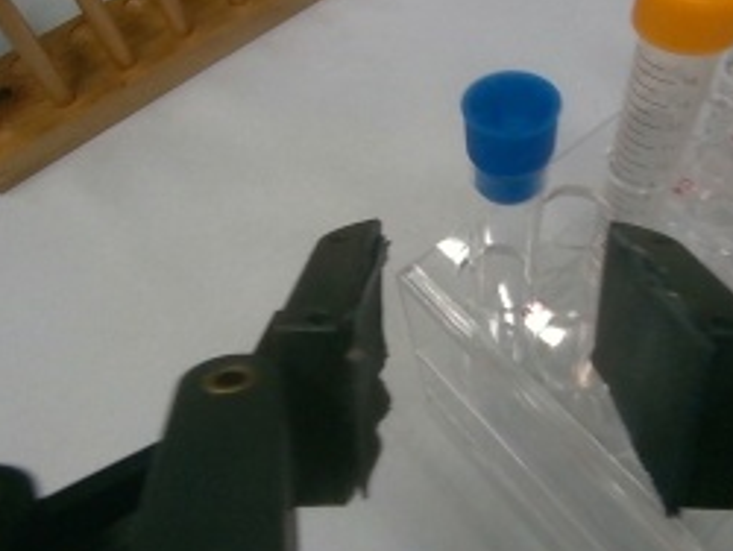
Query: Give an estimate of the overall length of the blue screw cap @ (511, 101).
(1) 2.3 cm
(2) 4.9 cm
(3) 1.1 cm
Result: 1
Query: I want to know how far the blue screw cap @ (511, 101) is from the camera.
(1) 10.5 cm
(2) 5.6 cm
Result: 1
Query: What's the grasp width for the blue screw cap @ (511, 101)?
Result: 1.4 cm
